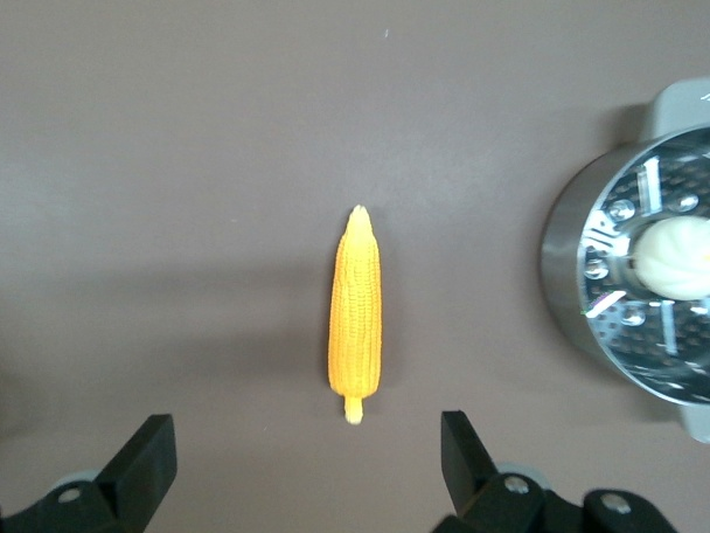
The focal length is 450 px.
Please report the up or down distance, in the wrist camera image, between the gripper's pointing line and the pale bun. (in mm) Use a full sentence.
Aligning the fingers with the pale bun, as seen in the wrist camera, takes a vertical move of 27 mm up.
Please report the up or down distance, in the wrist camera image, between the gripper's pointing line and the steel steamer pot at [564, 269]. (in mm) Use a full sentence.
Aligning the fingers with the steel steamer pot, as seen in the wrist camera, takes a vertical move of 20 mm up.
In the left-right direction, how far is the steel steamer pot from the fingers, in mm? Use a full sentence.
The left/right gap between the gripper fingers and the steel steamer pot measures 210 mm to the right.
